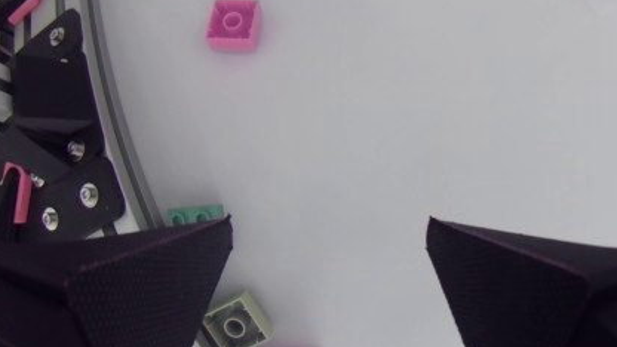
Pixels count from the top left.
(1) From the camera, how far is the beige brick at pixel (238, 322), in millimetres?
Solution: 192 millimetres
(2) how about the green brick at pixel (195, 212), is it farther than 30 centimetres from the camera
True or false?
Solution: false
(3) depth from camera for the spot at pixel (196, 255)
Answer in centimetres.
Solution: 8.6 centimetres
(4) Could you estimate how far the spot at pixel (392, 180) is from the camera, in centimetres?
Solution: 21.1 centimetres
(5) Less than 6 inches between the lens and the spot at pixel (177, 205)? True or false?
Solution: false
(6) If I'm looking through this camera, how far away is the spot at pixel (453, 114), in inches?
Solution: 8.4 inches
